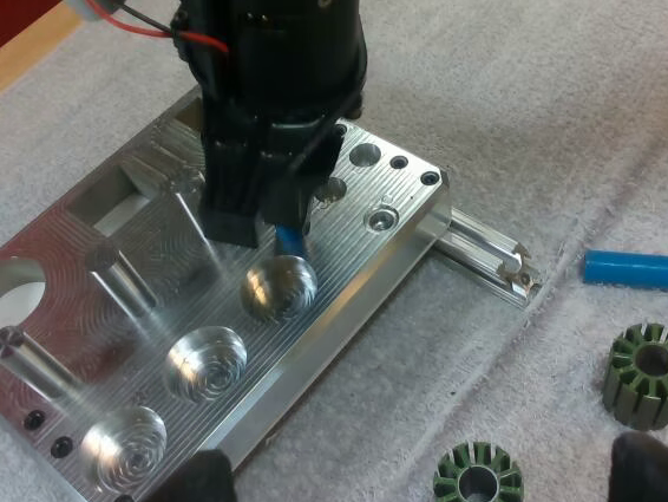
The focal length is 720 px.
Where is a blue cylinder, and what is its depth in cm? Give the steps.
Pixel: (635, 271)
Opposite edges: (645, 287), (647, 255)
Size in the image = sqrt((647 - 645)^2 + (287 - 255)^2) = 32 px
True size ≈ 1.8 cm
Depth = focal length * true size / size in the image = 720 * 1.8 / 32 = 40.5 cm
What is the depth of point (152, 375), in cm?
35.0
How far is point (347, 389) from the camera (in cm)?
39.6
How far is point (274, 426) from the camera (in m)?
0.388
